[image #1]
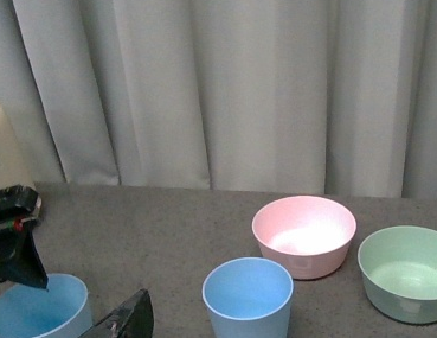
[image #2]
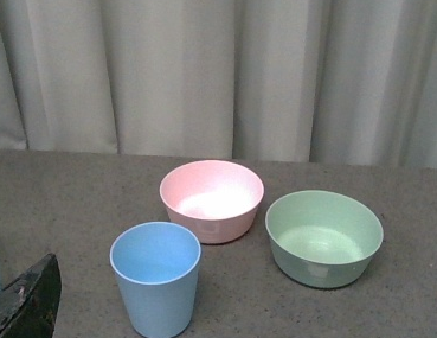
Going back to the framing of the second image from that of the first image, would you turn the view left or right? right
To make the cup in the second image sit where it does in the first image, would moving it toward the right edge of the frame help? yes
